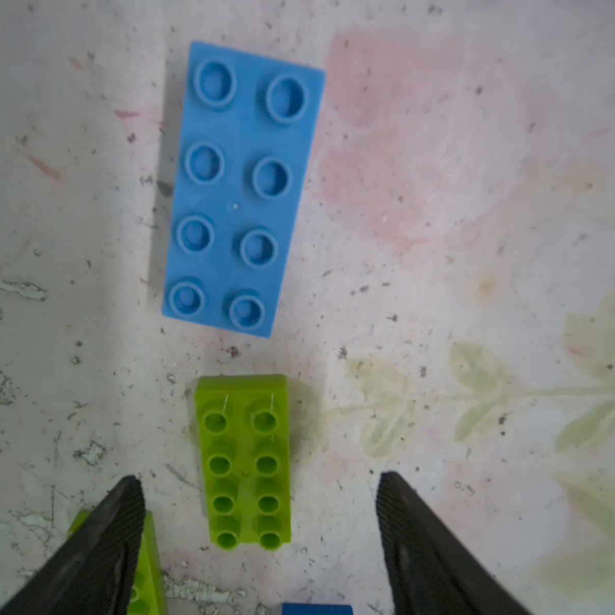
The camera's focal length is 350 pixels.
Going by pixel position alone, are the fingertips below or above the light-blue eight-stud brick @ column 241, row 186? below
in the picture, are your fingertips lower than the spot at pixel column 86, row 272 yes
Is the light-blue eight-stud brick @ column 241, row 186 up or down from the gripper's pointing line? up
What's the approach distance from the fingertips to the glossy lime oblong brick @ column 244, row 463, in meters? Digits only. 0.022
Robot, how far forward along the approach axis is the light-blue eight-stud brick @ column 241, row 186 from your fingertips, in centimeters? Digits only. 2.5
